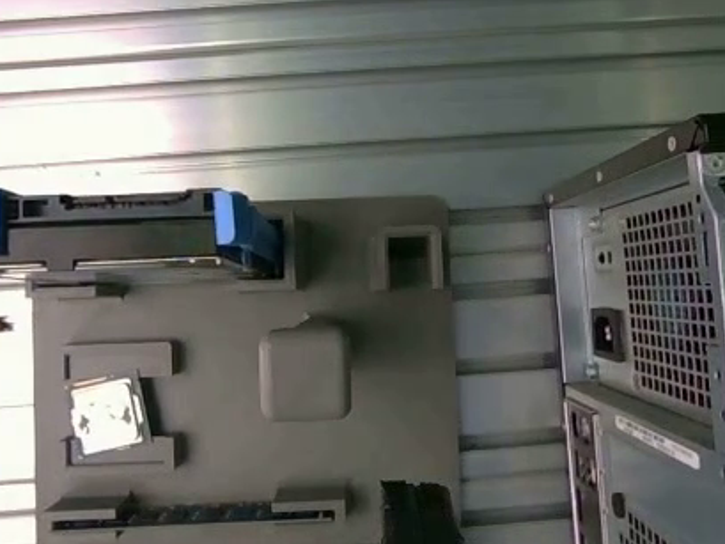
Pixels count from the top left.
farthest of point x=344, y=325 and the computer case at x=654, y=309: point x=344, y=325
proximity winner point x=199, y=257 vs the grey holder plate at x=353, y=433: point x=199, y=257
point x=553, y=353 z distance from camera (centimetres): 37.2
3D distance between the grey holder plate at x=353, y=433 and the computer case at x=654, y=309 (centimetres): 16.4
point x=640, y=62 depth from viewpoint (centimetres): 37.7
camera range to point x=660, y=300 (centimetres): 27.5
